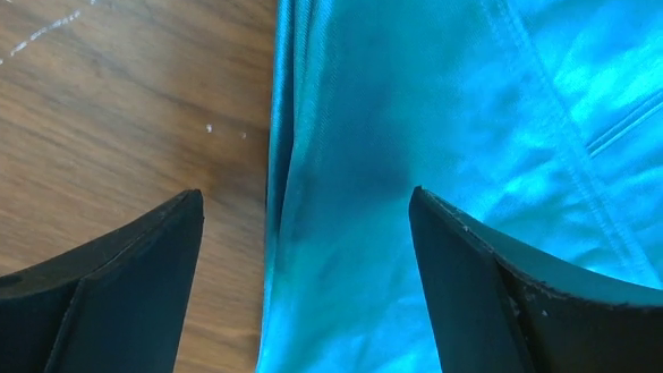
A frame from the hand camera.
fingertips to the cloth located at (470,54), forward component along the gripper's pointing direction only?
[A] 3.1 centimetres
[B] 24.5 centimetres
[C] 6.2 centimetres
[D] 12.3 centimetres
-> [A]
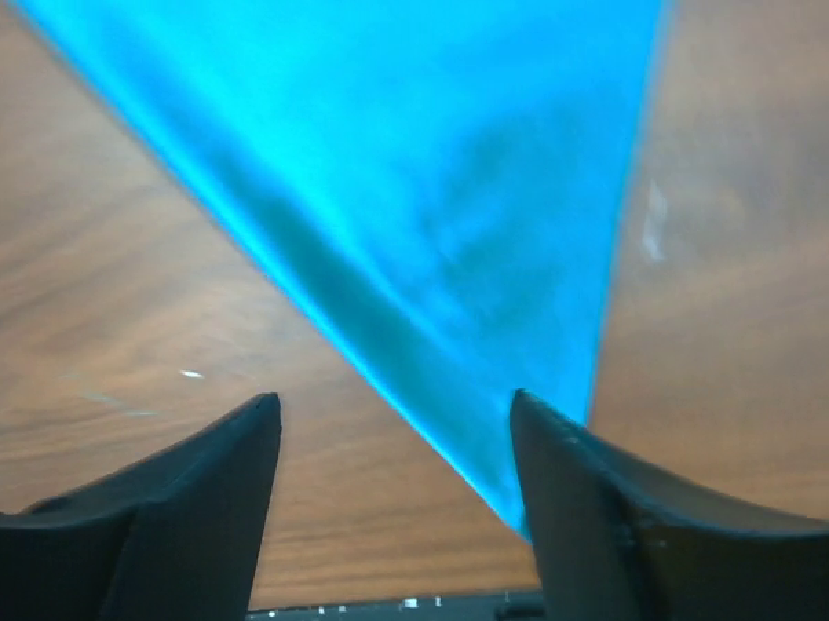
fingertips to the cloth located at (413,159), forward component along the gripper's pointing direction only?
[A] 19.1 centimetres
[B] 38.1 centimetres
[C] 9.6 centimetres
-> [C]
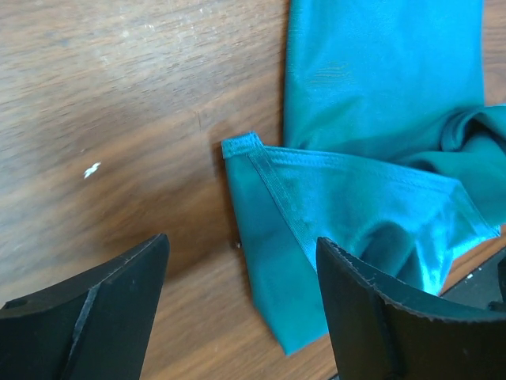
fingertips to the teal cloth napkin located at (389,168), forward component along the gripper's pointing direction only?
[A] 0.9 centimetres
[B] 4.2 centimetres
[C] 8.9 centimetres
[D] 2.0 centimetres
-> [B]
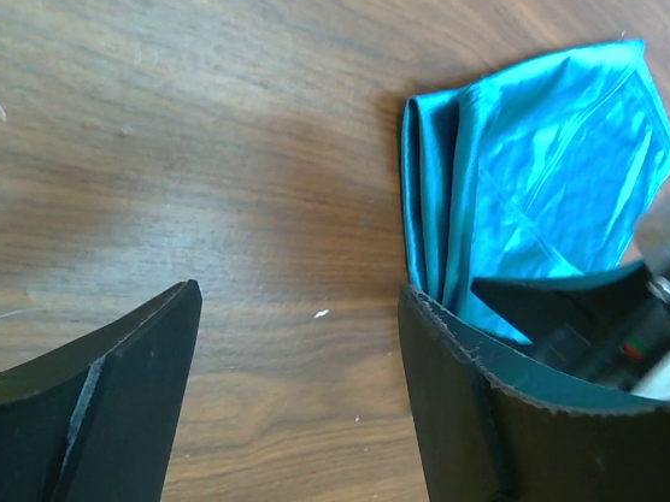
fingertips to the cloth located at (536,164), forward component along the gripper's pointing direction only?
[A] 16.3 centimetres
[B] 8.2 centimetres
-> [A]
